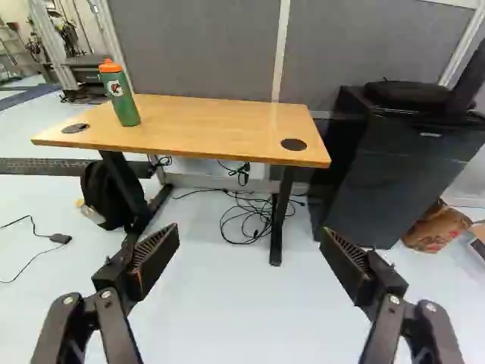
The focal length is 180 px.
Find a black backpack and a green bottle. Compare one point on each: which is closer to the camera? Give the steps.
Black backpack: pixel (108, 193), depth ~ 103.9 cm
Green bottle: pixel (122, 99), depth ~ 65.8 cm
Compare the depths: 65.8 < 103.9
Answer: green bottle
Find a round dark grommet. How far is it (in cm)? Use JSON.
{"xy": [74, 127], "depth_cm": 69.2}
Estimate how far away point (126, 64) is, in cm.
100.2
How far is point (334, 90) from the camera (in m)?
1.00
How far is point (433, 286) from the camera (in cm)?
95.6
